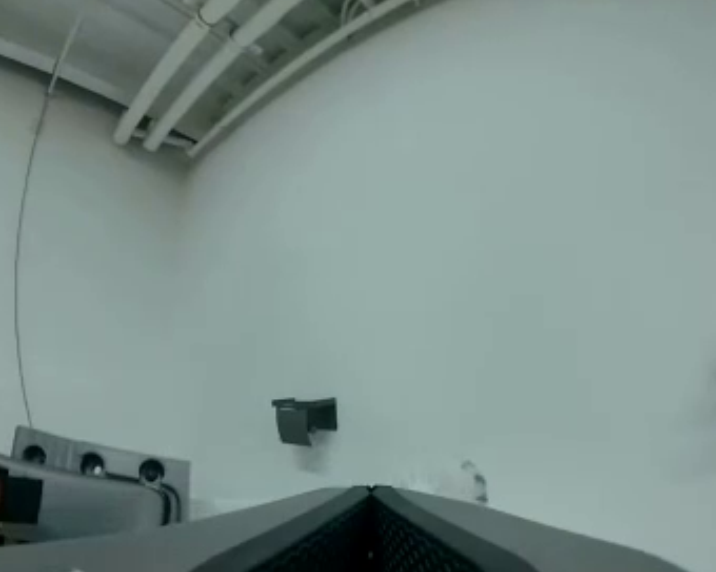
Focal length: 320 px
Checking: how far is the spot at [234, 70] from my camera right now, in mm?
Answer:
1775
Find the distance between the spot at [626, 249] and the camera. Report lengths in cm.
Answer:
56.1
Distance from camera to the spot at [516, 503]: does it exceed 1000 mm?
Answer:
No.
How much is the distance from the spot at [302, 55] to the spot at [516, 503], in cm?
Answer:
179.9
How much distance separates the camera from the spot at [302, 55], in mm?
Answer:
1306
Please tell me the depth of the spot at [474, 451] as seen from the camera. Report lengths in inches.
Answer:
25.5
